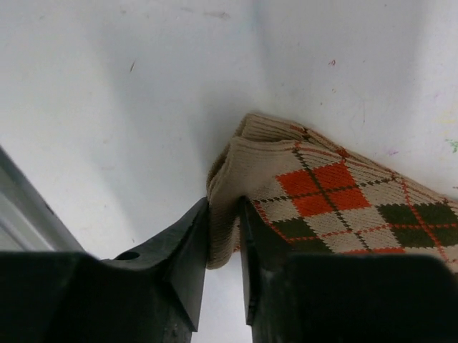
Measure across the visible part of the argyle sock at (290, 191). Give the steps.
Physical span ≈ 12.1 cm
Edges: (207, 190), (436, 193)
Span in pixels = √((436 - 207)² + (193 - 190)²) = 229 px
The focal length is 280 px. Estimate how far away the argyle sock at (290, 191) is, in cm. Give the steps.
Distance = focal length × physical span / span in pixels = 280 × 12.1 / 229 = 14.8 cm
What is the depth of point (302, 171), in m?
0.14
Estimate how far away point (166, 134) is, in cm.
13.1
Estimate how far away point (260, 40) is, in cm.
11.0
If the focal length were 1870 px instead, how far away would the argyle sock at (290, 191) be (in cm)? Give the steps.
Distance = focal length × physical span / span in pixels = 1870 × 12.1 / 229 = 98.8 cm
